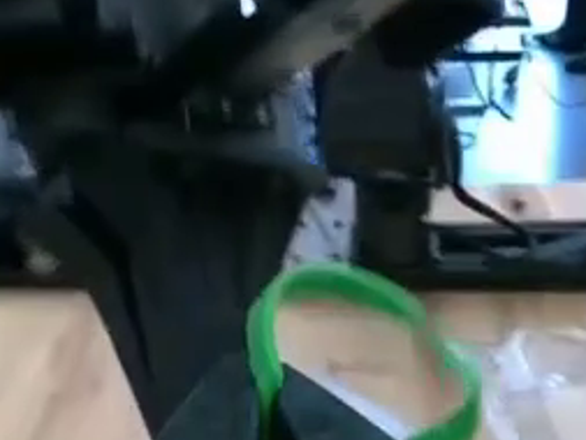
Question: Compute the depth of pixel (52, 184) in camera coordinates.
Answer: 190 mm

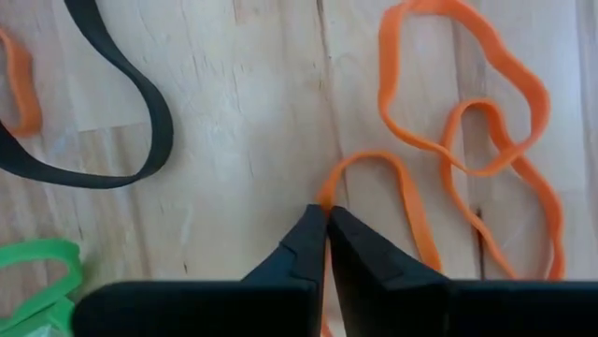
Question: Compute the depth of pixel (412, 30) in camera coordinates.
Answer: 99 mm

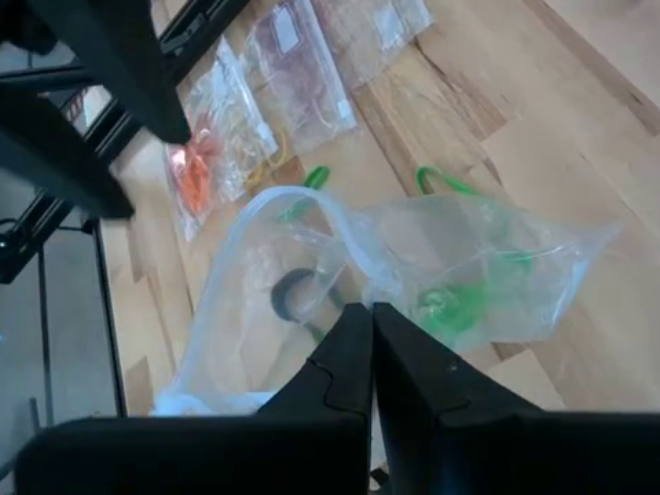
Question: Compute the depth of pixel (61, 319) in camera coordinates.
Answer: 2495 mm

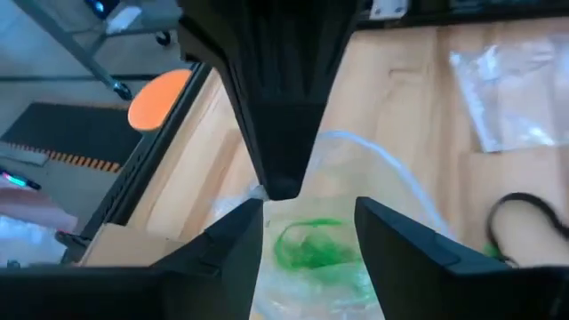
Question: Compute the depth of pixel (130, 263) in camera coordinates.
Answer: 310 mm

